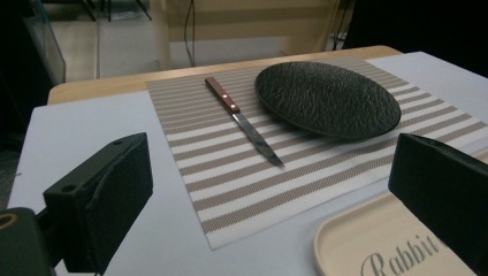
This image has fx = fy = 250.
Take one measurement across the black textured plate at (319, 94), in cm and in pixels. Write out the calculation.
True size ≈ 20.2 cm
Edges: (256, 79), (398, 120)
Apparent size = √((398 − 256)² + (120 − 79)²) = 148 px
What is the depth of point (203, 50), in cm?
235.3
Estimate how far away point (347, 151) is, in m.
0.303
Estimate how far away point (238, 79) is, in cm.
42.2
